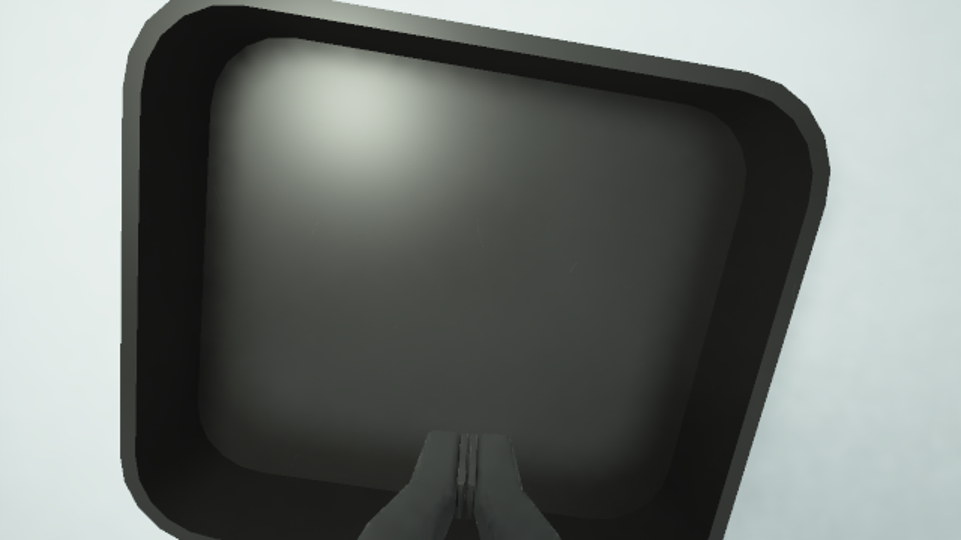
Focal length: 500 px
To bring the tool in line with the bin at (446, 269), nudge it left.
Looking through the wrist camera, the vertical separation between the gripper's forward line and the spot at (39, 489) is 5 in down.
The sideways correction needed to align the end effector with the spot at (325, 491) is 3 in to the left.
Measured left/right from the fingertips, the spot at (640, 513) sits 4 in to the right.
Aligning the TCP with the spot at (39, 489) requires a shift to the left.
